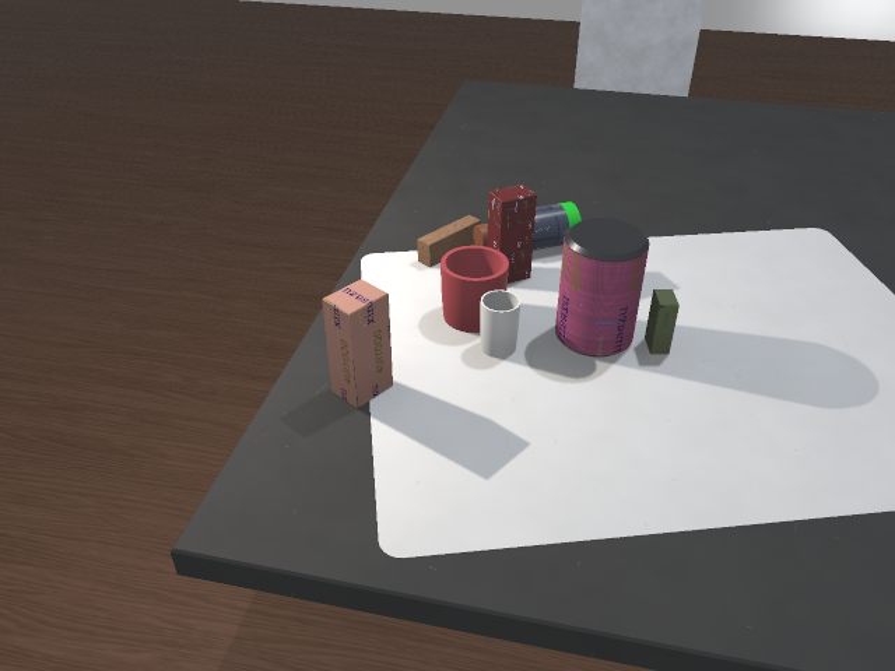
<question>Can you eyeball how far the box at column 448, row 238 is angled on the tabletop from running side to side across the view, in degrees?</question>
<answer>45</answer>
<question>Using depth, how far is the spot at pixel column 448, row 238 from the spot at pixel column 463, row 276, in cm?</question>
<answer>9</answer>
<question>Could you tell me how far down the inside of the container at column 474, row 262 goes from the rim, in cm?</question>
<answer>6</answer>
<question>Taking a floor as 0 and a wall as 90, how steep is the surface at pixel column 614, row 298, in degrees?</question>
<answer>90</answer>
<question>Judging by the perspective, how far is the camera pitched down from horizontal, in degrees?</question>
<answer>36</answer>
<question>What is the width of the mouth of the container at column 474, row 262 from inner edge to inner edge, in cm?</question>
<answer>6</answer>
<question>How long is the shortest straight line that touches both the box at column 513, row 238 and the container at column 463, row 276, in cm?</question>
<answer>3</answer>
